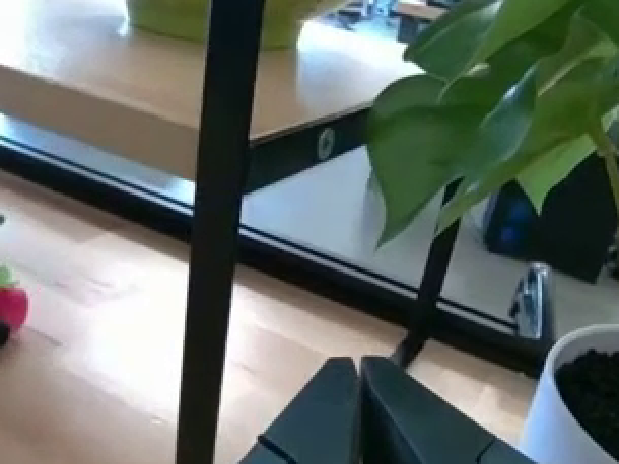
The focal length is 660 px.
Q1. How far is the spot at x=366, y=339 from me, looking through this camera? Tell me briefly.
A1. Around 0.341 m.

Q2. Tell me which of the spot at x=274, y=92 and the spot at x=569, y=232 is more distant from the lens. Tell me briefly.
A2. Looks like the spot at x=569, y=232.

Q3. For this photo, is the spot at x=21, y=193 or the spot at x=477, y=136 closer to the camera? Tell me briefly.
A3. The spot at x=477, y=136 is closer to the camera.

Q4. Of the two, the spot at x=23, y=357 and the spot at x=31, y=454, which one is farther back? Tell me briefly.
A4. That would be the spot at x=23, y=357.

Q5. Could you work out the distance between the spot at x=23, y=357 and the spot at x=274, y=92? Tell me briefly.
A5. The distance is about 0.189 m.

